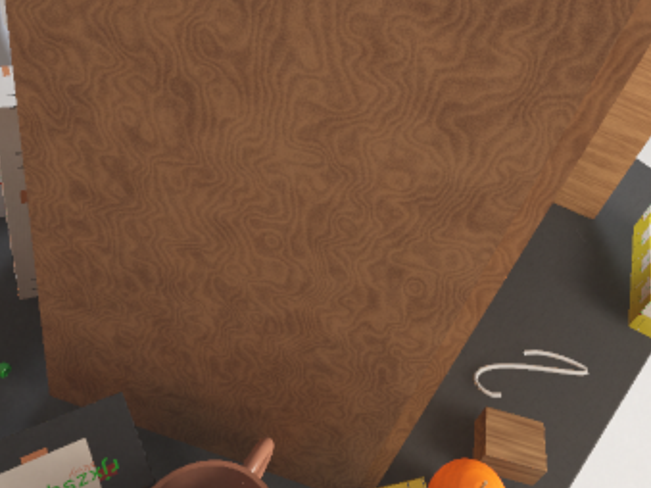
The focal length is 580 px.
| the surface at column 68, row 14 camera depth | 24.9 cm. |
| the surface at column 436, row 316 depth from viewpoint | 30.5 cm. |
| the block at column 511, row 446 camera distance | 48.6 cm. |
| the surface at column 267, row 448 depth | 40.6 cm. |
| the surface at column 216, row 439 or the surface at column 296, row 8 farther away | The surface at column 216, row 439. |
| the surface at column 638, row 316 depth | 62.4 cm. |
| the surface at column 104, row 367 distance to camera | 43.3 cm. |
